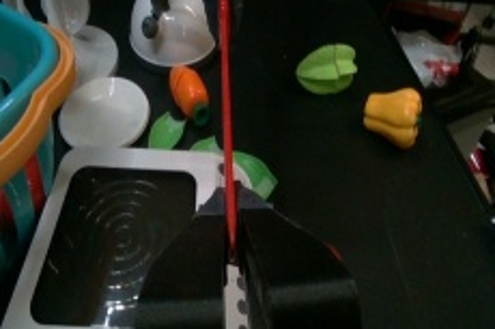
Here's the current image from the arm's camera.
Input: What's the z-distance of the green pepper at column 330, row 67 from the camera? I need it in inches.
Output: 16.6 inches
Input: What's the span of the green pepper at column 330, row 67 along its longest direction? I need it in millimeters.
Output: 74 millimeters
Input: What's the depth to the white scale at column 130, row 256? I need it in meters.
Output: 0.244 meters
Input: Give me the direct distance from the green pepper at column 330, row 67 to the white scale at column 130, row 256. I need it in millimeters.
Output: 302 millimeters
